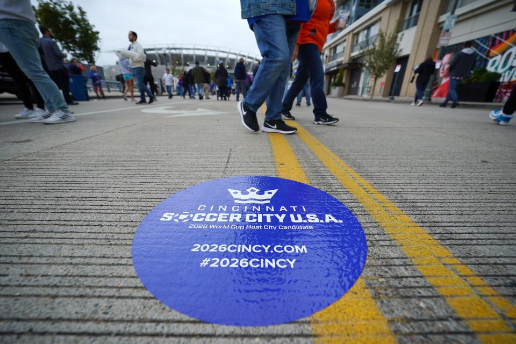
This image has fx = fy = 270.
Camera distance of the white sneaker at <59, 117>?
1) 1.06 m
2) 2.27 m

2)

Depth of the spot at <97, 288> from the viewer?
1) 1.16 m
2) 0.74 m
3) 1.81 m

2)

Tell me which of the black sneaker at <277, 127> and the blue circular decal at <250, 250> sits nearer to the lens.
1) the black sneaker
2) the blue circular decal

2)

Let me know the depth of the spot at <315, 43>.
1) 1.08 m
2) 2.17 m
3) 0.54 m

2)

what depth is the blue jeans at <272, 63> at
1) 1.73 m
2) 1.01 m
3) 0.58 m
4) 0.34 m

1)

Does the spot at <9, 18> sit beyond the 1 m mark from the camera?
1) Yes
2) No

1)

